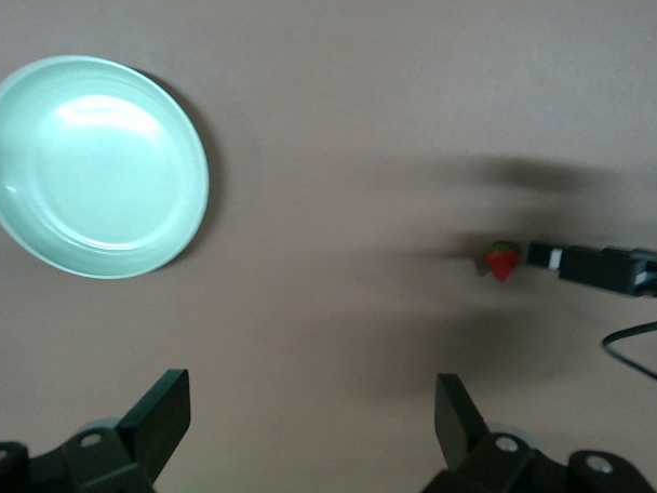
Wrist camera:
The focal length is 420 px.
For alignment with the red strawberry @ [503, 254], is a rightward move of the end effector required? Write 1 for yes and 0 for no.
1
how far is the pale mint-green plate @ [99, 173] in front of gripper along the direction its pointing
23.8 centimetres
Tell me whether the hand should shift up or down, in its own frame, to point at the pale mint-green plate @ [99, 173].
Up
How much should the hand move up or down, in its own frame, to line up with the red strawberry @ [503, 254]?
Up: 2.3 centimetres
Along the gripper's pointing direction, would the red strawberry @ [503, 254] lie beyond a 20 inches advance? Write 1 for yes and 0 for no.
0
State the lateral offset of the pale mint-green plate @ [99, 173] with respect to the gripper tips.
Left: 21.6 centimetres
